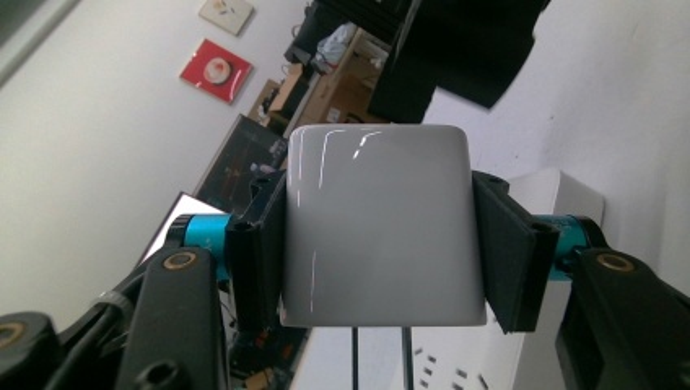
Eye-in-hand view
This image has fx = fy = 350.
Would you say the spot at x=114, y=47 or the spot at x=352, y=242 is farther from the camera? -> the spot at x=114, y=47
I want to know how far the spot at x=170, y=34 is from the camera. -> 330.6 cm
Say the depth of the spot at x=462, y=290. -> 7.3 cm
